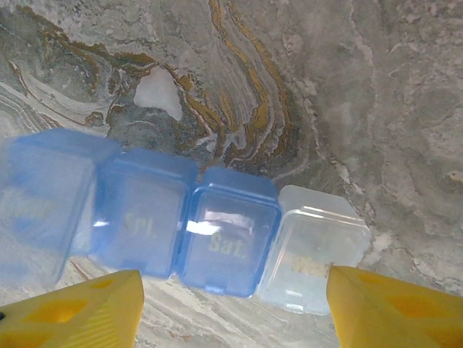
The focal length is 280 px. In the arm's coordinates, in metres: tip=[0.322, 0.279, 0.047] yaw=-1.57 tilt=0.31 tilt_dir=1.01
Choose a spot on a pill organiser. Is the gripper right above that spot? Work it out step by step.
Pill organiser: pixel (190, 226)
Where the gripper would land: (236, 279)
Gap right in the image ≈ -0.013 m
Gap up in the image ≈ 0.020 m
Image right, in the arm's axes = (cos(yaw), sin(yaw)) = (cos(-1.57), sin(-1.57)) = (0.001, -1.000)
Image up, in the arm's axes = (-sin(yaw), cos(yaw)) = (1.000, 0.001)
Move = gap right * image right + gap up * image up = -0.013 * (0.001, -1.000) + 0.020 * (1.000, 0.001) = (0.020, 0.013) m
New position = tip + move = (0.322, 0.279) + (0.020, 0.013) = (0.342, 0.292) m
Distance to move = sqrt(0.020^2 + 0.013^2) = 0.024 m
Lined up (within 0.02 m)? 0.024 >= 0.02, so no
